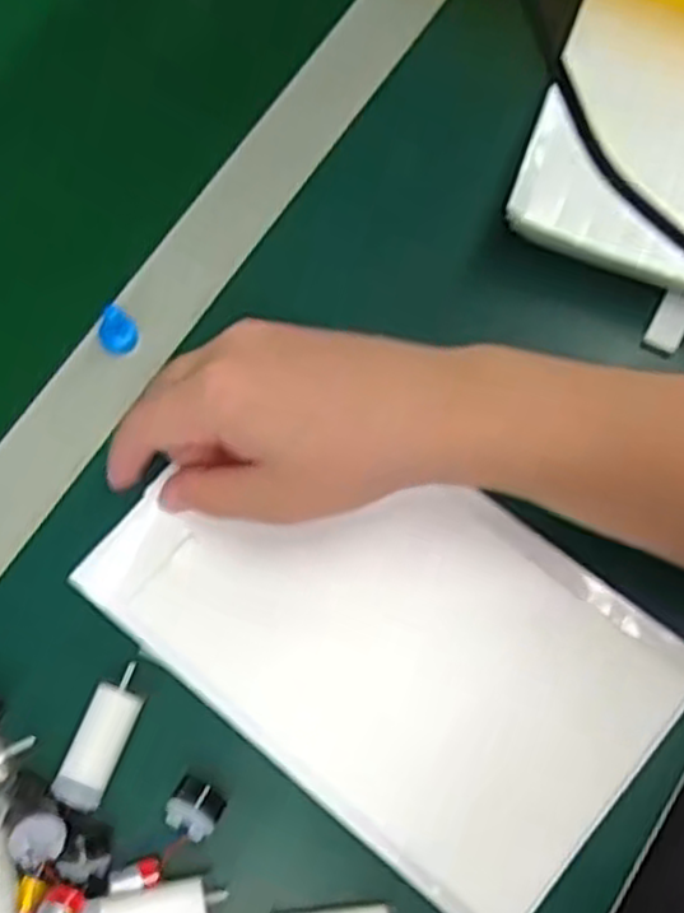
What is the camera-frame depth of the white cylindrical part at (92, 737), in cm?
38.2
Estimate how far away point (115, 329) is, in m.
0.425
